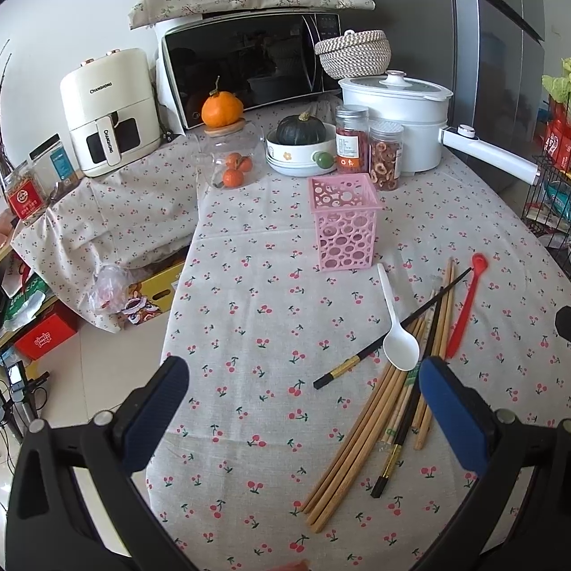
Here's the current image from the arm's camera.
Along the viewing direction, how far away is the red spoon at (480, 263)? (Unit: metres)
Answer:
0.325 metres
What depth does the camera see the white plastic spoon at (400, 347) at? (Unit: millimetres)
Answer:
258 millimetres
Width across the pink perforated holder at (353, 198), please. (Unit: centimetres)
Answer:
6.8 centimetres
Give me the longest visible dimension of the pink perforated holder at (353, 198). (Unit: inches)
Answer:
4.7 inches
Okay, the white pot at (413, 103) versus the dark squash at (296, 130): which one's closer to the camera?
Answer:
the white pot
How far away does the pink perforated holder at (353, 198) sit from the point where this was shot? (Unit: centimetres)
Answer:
33.9 centimetres
